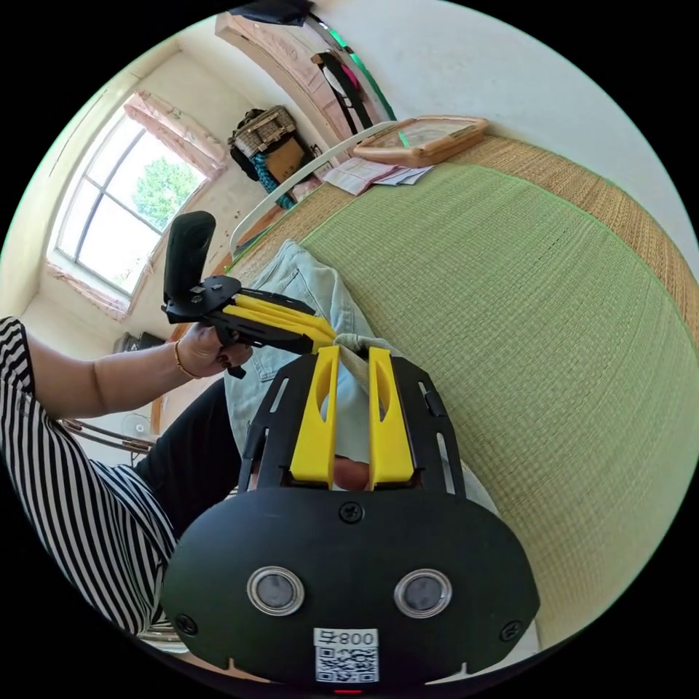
**Question:** Of pixel (438, 271) and pixel (310, 326), which lies nearer to the camera?
A. pixel (310, 326)
B. pixel (438, 271)
**Answer:** A

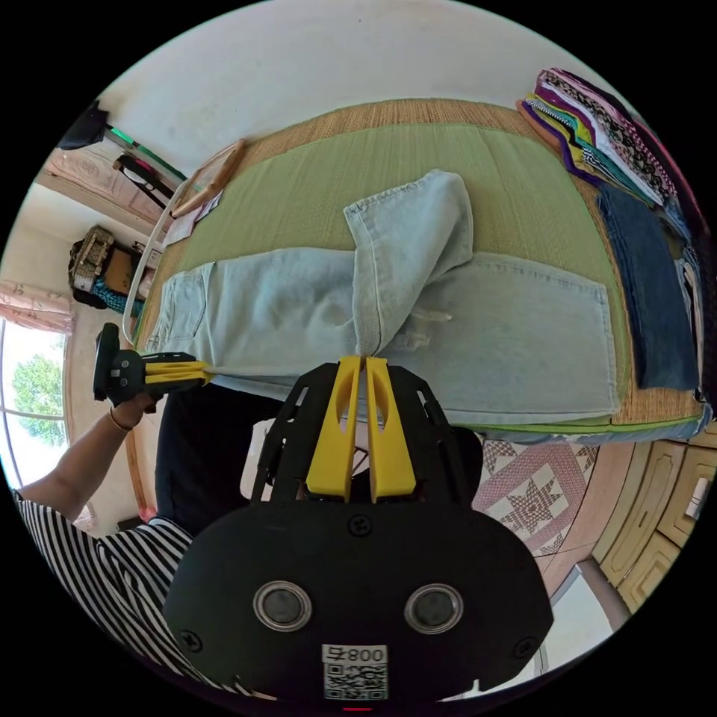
**Question:** Of pixel (278, 207) and pixel (390, 187), which lies nearer to the camera?
A. pixel (390, 187)
B. pixel (278, 207)
**Answer:** A

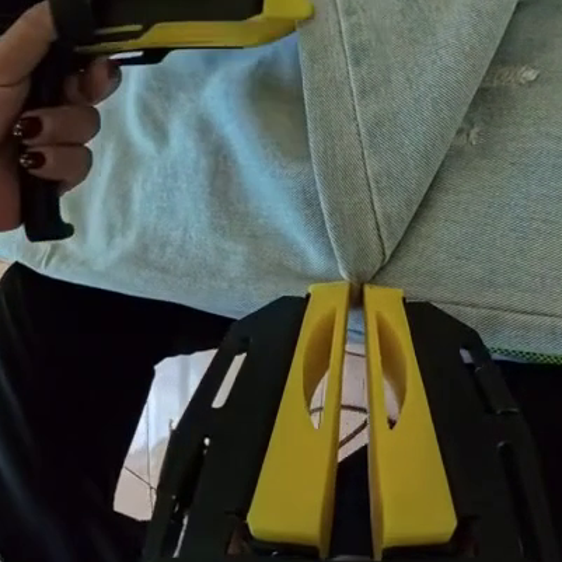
**Question:** Of pixel (46, 477) and pixel (62, 337), which lies nearer to the camera?
A. pixel (62, 337)
B. pixel (46, 477)
**Answer:** B

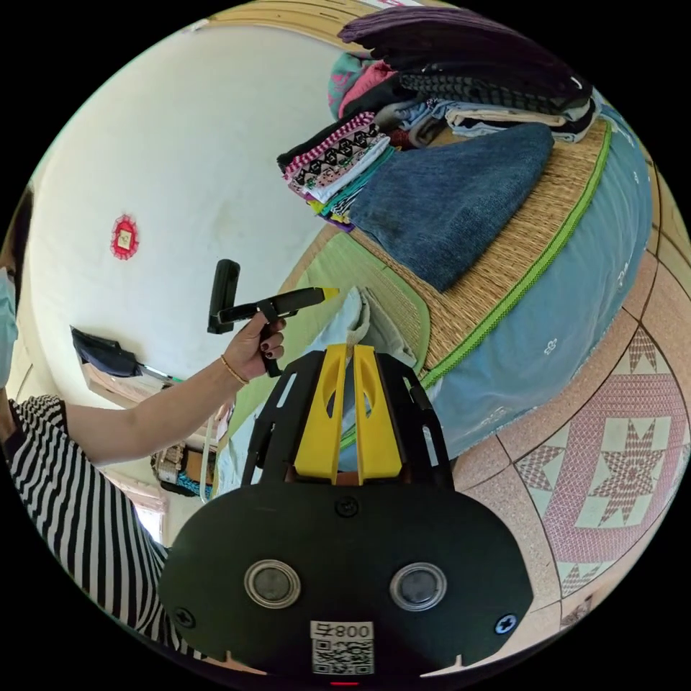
**Question:** Of pixel (493, 353) and pixel (202, 312), which lies nearer to the camera?
A. pixel (202, 312)
B. pixel (493, 353)
**Answer:** B

